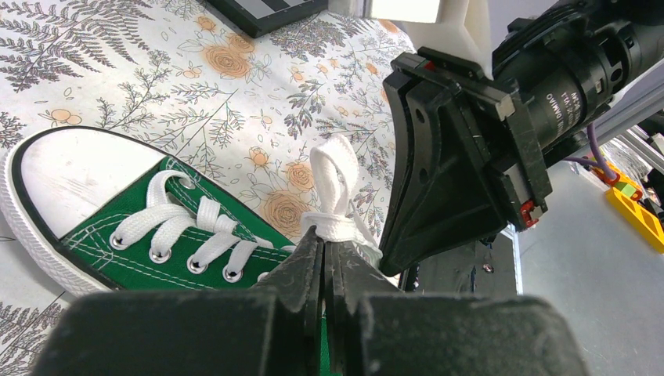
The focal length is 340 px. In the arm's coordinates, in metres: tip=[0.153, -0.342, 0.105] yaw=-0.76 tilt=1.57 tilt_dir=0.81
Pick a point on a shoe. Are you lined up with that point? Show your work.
Shoe: pixel (95, 187)
Spot straight below the gripper: (260, 306)
Error right in the picture ≈ -0.102 m
Error up in the picture ≈ 0.025 m
Picture right, in the arm's axes = (cos(yaw), sin(yaw)) = (cos(-0.76), sin(-0.76)) = (0.725, -0.689)
Picture up, in the arm's axes = (-sin(yaw), cos(yaw)) = (0.689, 0.725)
Move = error right · picture right + error up · picture up = -0.102 · (0.725, -0.689) + 0.025 · (0.689, 0.725) = (-0.057, 0.088) m
Target = tip + move = (0.153, -0.342) + (-0.057, 0.088) = (0.096, -0.254) m
Distance to move = √((-0.057)² + 0.088²) = 0.105 m
Lined up (within 0.02 m)? 0.105 ≥ 0.02, so no
